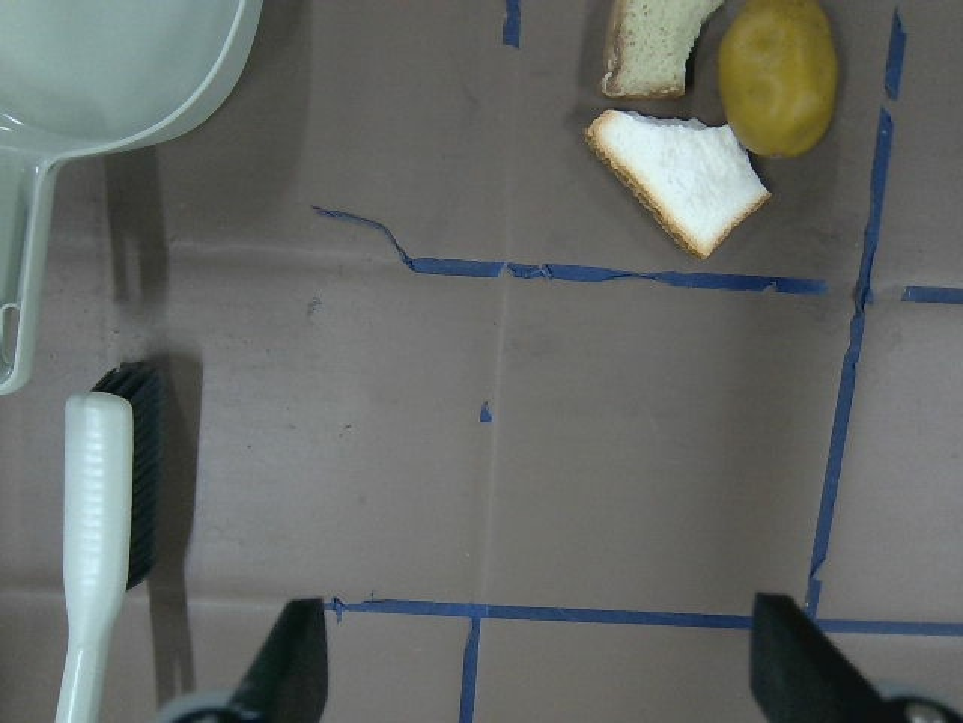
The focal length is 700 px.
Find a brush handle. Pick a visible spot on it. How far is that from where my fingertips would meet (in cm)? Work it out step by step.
Where the fingertips would meet: at (536, 613), depth ≈ 16.0 cm
Brush handle: at (98, 420), depth ≈ 40.6 cm
Ahead = object depth − fingertip depth = 40.6 − 16.0 = 24.6 cm
Right of the fingertips ≈ -23.6 cm
Down from the fingertips ≈ -2.3 cm
Distance = √(ahead² + right² + down²) = √(24.6² + (-23.6)² + (-2.3)²) = 34.2 cm
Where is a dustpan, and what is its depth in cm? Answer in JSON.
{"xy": [101, 76], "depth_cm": 42.5}
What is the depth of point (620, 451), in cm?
47.5
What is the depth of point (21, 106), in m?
0.428
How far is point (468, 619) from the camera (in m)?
0.496
